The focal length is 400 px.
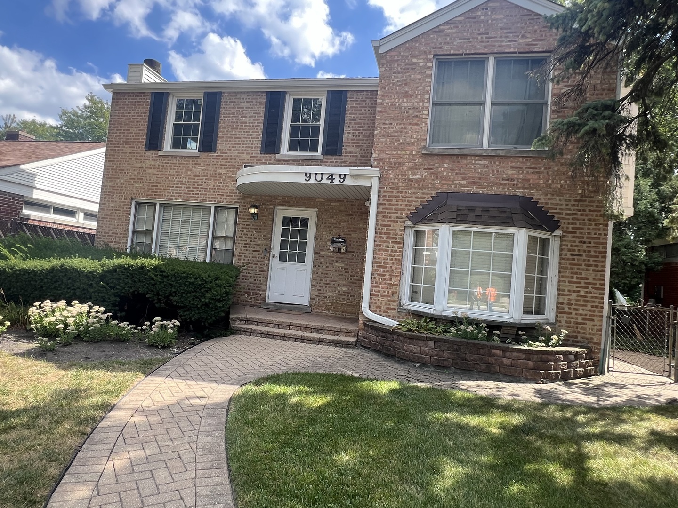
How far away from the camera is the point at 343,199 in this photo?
904 centimetres

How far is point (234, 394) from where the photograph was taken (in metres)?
4.53

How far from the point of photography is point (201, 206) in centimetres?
992

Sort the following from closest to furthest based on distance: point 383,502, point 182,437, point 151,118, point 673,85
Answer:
point 383,502 → point 182,437 → point 673,85 → point 151,118

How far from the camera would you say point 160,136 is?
33.3ft

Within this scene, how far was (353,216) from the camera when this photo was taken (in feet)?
29.6

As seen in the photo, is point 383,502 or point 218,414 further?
point 218,414

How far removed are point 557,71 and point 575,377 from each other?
5.22 meters

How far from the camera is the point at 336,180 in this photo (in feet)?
24.3

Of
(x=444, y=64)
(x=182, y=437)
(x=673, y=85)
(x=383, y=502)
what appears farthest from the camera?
(x=444, y=64)

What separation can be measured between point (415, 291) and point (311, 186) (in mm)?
2956

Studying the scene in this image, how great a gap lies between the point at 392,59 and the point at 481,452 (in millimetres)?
6768

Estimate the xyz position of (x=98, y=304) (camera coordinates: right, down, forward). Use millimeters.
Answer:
(-4346, 905, 7129)

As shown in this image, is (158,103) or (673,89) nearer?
(673,89)

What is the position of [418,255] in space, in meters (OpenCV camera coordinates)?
(1.44, 0.02, 7.12)

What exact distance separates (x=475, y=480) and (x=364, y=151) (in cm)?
733

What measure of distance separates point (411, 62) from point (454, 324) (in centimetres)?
487

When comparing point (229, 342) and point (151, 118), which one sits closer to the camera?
point (229, 342)

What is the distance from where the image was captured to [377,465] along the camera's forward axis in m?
3.19

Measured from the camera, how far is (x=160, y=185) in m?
10.0

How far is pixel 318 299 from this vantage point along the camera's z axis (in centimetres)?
909

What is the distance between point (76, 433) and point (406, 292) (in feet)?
17.0

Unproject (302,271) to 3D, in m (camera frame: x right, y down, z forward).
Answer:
(-0.86, 0.41, 9.24)
